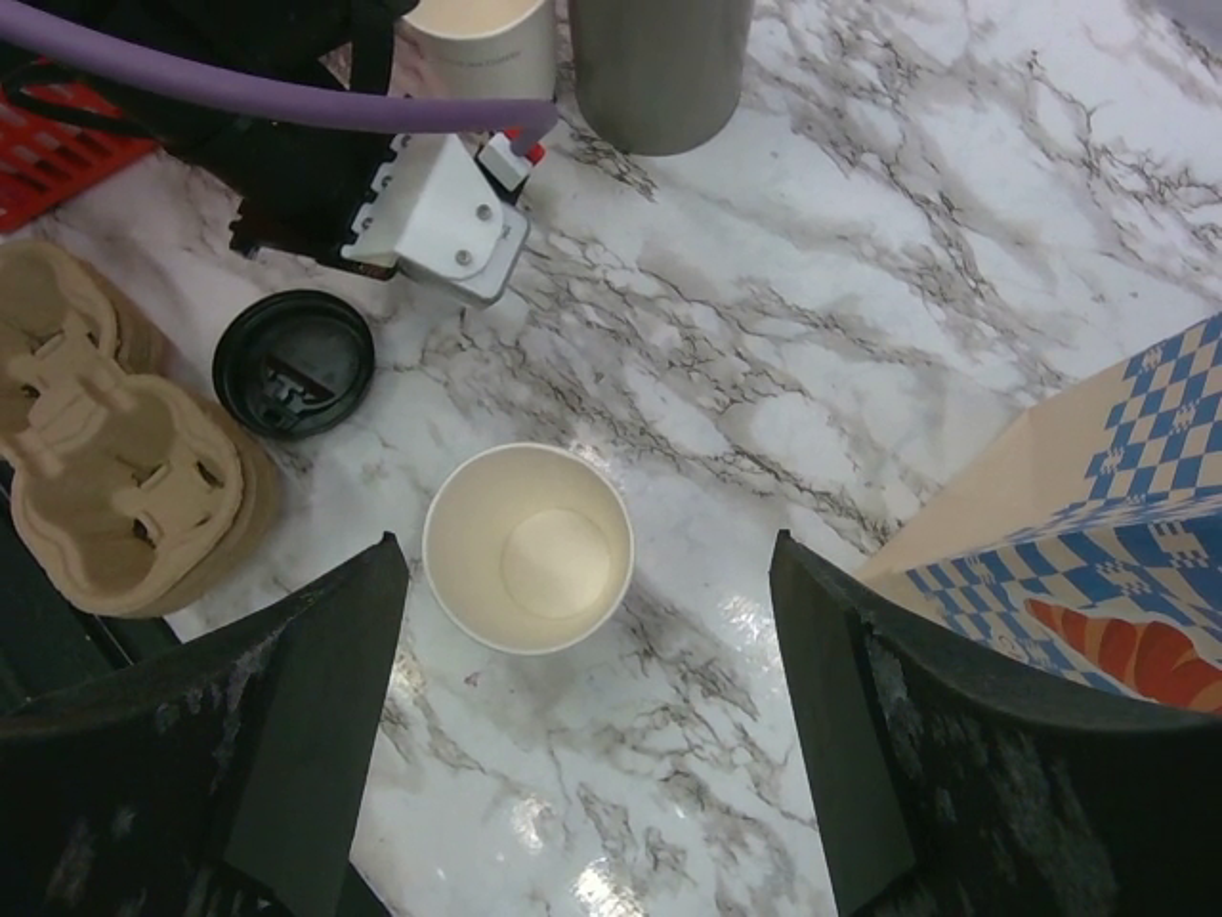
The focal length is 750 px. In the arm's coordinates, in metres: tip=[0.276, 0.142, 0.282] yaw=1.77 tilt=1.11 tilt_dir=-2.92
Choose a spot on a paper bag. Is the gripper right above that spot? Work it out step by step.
Paper bag: pixel (1072, 553)
Going straight down, the gripper lands at: (621, 614)
Offset right in the image ≈ 0.126 m
Offset up in the image ≈ 0.007 m
Image right, in the arm's axes = (cos(yaw), sin(yaw)) = (cos(1.77), sin(1.77)) = (-0.198, 0.980)
Image up, in the arm's axes = (-sin(yaw), cos(yaw)) = (-0.980, -0.198)
Move = offset right × image right + offset up × image up = 0.126 × (-0.198, 0.980) + 0.007 × (-0.980, -0.198) = (-0.032, 0.122) m
Goal = tip + move = (0.276, 0.142) + (-0.032, 0.122) = (0.244, 0.264) m
Distance to move = √((-0.032)² + 0.122²) = 0.126 m
Lined up (within 0.02 m)? 0.126 ≥ 0.02, so no
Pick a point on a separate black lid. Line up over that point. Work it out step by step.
Separate black lid: pixel (294, 358)
Going straight down, the gripper lands at: (621, 614)
Offset right in the image ≈ -0.191 m
Offset up in the image ≈ 0.150 m
Image right, in the arm's axes = (cos(yaw), sin(yaw)) = (cos(1.77), sin(1.77)) = (-0.198, 0.980)
Image up, in the arm's axes = (-sin(yaw), cos(yaw)) = (-0.980, -0.198)
Move = offset right × image right + offset up × image up = -0.191 × (-0.198, 0.980) + 0.150 × (-0.980, -0.198) = (-0.109, -0.217) m
Goal = tip + move = (0.276, 0.142) + (-0.109, -0.217) = (0.167, -0.075) m
Distance to move = √((-0.109)² + (-0.217)²) = 0.243 m
Already lined up (within 0.02 m)? 0.243 ≥ 0.02, so no
